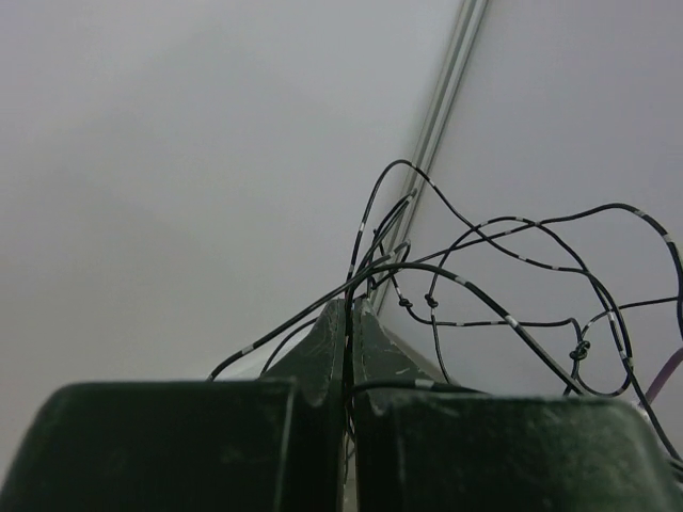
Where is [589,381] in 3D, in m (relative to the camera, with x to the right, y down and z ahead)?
(0.380, 0.195, 0.646)

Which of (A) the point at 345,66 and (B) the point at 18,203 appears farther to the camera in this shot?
(A) the point at 345,66

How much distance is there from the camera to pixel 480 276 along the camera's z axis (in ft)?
2.408

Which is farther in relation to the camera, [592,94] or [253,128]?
[592,94]

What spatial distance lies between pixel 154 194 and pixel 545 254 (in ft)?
1.840

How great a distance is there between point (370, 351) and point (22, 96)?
0.351m

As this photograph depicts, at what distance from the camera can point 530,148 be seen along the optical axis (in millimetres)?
631

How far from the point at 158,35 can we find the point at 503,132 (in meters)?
0.506

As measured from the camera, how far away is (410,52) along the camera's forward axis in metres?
0.593

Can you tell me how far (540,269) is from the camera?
0.661 metres

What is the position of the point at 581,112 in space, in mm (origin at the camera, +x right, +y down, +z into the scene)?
(327, -201, 576)

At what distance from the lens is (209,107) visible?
0.414 meters

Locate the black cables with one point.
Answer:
(502, 222)

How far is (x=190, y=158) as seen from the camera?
42.7 cm

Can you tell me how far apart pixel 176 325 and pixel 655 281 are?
642 millimetres

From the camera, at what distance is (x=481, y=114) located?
2.190 feet

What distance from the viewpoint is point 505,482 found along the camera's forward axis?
0.095 ft

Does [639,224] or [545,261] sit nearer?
[639,224]
